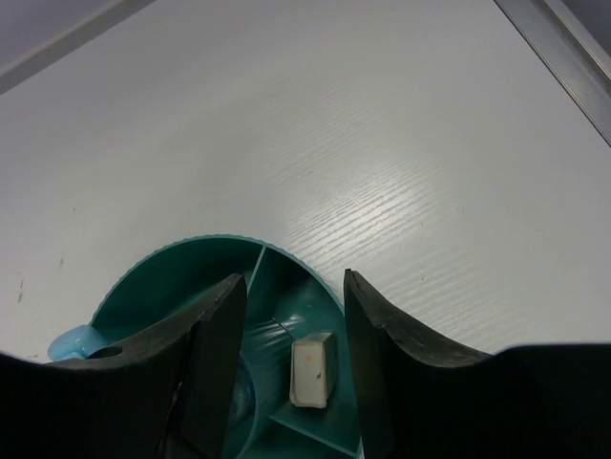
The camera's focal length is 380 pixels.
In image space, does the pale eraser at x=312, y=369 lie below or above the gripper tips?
below

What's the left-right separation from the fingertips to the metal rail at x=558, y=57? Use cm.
right: 19.8cm

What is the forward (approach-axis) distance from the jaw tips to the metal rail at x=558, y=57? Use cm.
20.2cm

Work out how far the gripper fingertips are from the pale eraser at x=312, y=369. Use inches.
2.0in

